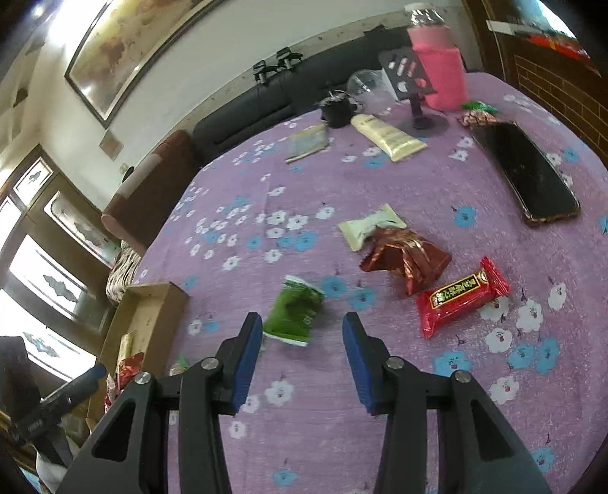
Length of the straight line joining the point at column 356, row 124 and the point at column 320, row 220? Measure in meters. Answer: About 0.189 m
i need the depth for the point at column 356, row 124
Measure in meters. Answer: About 0.316 m
Guess how far the point at column 303, row 105 is from the lens. Measure in meters. Answer: About 1.124 m
From the camera, how far is the point at column 404, row 200? Measure in meters. Answer: About 0.212 m
I need the depth offset of the point at column 170, row 200 relative to the point at column 320, row 220, please. Measure in meters. Answer: About 1.117 m
